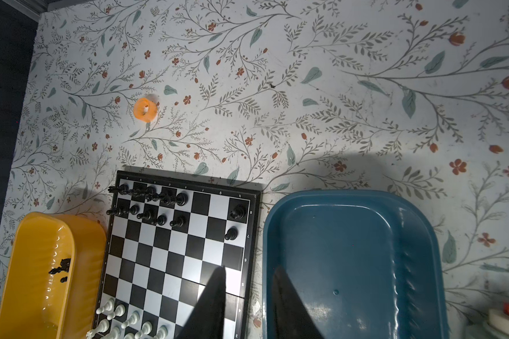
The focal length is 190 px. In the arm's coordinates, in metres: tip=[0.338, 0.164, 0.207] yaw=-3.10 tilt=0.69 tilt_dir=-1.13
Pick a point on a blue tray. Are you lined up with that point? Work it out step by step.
Blue tray: pixel (352, 243)
Going straight down, the gripper lands at: (288, 227)
Error right in the picture ≈ 0.080 m
Error up in the picture ≈ -0.015 m
Picture right, in the arm's axes = (cos(yaw), sin(yaw)) = (cos(-3.10), sin(-3.10)) = (-0.999, -0.042)
Picture up, in the arm's axes = (-sin(yaw), cos(yaw)) = (0.042, -0.999)
Move = error right × picture right + error up × picture up = 0.080 × (-0.999, -0.042) + (-0.015) × (0.042, -0.999) = (-0.081, 0.012) m
New position = tip + move = (0.338, 0.164) + (-0.081, 0.012) = (0.257, 0.176) m
Length of the move = √((-0.081)² + 0.012²) = 0.082 m
Lined up (within 0.02 m)? 0.082 ≥ 0.02, so no
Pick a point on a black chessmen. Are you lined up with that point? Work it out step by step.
Black chessmen: pixel (237, 213)
Going straight down, the gripper lands at: (288, 227)
Error right in the picture ≈ -0.064 m
Error up in the picture ≈ 0.020 m
Picture right, in the arm's axes = (cos(yaw), sin(yaw)) = (cos(-3.10), sin(-3.10)) = (-0.999, -0.042)
Picture up, in the arm's axes = (-sin(yaw), cos(yaw)) = (0.042, -0.999)
Move = error right × picture right + error up × picture up = -0.064 × (-0.999, -0.042) + 0.020 × (0.042, -0.999) = (0.065, -0.017) m
New position = tip + move = (0.338, 0.164) + (0.065, -0.017) = (0.403, 0.147) m
Length of the move = √(0.065² + (-0.017)²) = 0.067 m
Lined up (within 0.02 m)? 0.067 ≥ 0.02, so no
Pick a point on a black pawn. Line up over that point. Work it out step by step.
Black pawn: pixel (231, 233)
Going straight down, the gripper lands at: (288, 227)
Error right in the picture ≈ -0.077 m
Error up in the picture ≈ -0.008 m
Picture right, in the arm's axes = (cos(yaw), sin(yaw)) = (cos(-3.10), sin(-3.10)) = (-0.999, -0.042)
Picture up, in the arm's axes = (-sin(yaw), cos(yaw)) = (0.042, -0.999)
Move = error right × picture right + error up × picture up = -0.077 × (-0.999, -0.042) + (-0.008) × (0.042, -0.999) = (0.077, 0.011) m
New position = tip + move = (0.338, 0.164) + (0.077, 0.011) = (0.415, 0.175) m
Length of the move = √(0.077² + 0.011²) = 0.078 m
Already lined up (within 0.02 m)? 0.078 ≥ 0.02, so no
